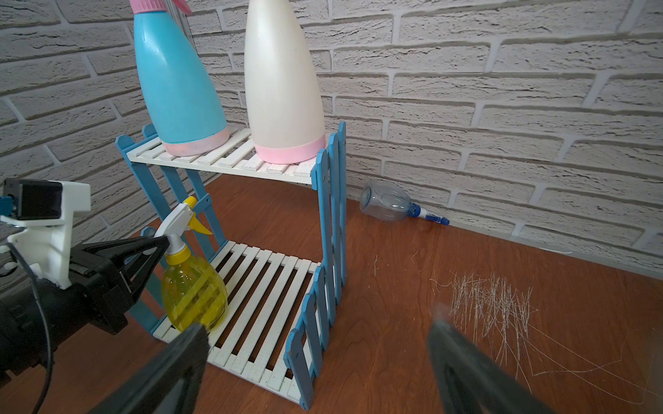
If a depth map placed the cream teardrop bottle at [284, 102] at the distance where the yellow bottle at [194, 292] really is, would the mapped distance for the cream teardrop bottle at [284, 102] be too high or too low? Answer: Too high.
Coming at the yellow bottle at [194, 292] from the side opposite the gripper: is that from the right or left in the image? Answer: Left.
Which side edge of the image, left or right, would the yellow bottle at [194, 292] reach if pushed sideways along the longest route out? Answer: Right.
